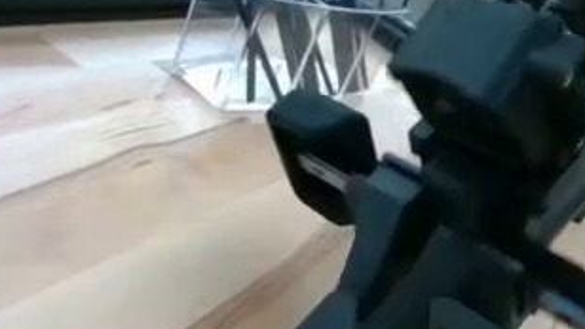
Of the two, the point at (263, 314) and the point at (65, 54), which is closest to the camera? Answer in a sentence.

The point at (263, 314) is closer to the camera.

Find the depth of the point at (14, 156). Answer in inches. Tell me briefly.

About 11.3 inches from the camera.

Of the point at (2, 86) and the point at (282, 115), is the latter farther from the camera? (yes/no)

No.

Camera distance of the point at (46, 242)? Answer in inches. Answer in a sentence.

I'd say 9.8 inches.

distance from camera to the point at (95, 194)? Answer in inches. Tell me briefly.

Approximately 11.2 inches.

